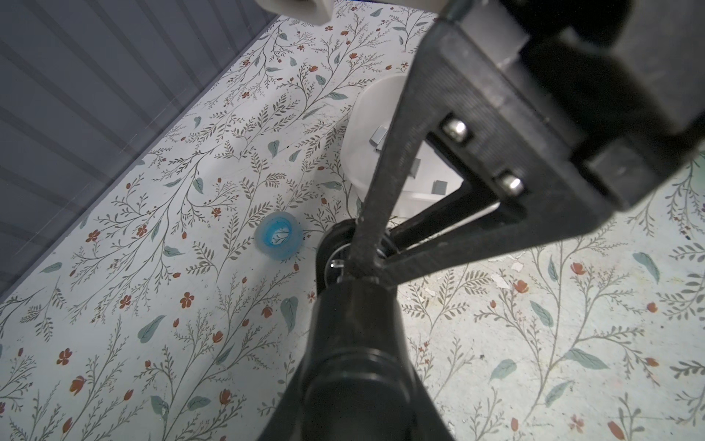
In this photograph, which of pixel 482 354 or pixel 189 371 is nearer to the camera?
pixel 482 354

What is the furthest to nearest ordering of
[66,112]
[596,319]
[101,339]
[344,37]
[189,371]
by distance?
[344,37], [66,112], [101,339], [189,371], [596,319]

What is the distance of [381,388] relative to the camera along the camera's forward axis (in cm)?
5.2

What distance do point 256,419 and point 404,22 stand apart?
23.50 inches

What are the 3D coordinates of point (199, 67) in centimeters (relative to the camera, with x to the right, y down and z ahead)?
(-29.6, -27.7, 47.8)

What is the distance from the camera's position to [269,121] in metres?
0.40

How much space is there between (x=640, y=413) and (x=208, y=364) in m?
0.37

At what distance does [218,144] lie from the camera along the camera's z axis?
39.2cm

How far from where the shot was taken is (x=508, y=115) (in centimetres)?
6.0

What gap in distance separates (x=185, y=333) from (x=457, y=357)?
278mm

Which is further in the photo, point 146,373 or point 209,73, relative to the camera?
point 209,73

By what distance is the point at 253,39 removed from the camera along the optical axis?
540 mm

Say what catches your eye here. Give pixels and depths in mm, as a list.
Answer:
- black stapler (354, 344): 56 mm

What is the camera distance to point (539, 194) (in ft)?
0.22

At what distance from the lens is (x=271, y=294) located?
0.893 ft

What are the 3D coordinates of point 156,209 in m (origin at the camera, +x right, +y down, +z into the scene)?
(-0.278, -0.014, 0.350)

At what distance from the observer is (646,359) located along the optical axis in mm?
202

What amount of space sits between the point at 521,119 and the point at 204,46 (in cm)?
59.9
